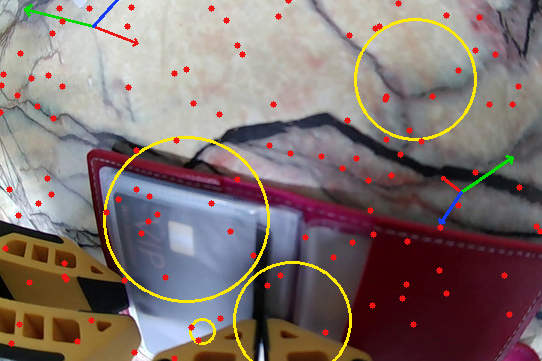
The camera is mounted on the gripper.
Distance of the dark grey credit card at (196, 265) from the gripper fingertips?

2.7 centimeters.

